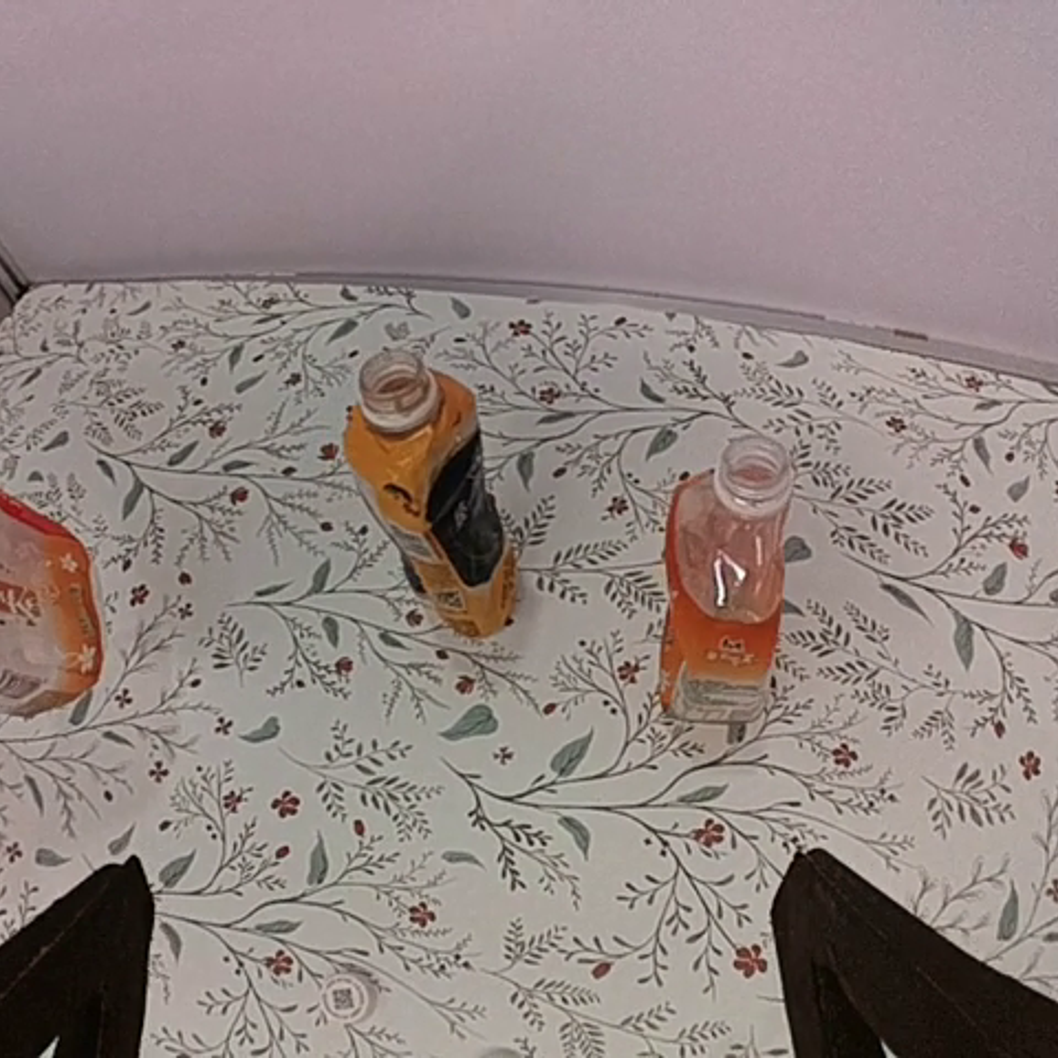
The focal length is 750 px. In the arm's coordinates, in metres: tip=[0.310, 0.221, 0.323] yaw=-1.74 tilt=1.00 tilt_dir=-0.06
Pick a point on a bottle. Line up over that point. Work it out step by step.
Bottle: at (413, 446)
Where the gripper would land: (564, 928)
Error right in the image ≈ -0.037 m
Error up in the image ≈ 0.176 m
Image right, in the arm's axes = (cos(yaw), sin(yaw)) = (cos(-1.74), sin(-1.74)) = (-0.168, -0.986)
Image up, in the arm's axes = (-sin(yaw), cos(yaw)) = (0.986, -0.168)
Move = error right × image right + error up × image up = -0.037 × (-0.168, -0.986) + 0.176 × (0.986, -0.168) = (0.180, 0.007) m
Goal = tip + move = (0.310, 0.221) + (0.180, 0.007) = (0.490, 0.228) m
Length of the move = √(0.180² + 0.007²) = 0.180 m
Lined up to begin with (within 0.02 m)? 0.180 ≥ 0.02, so no
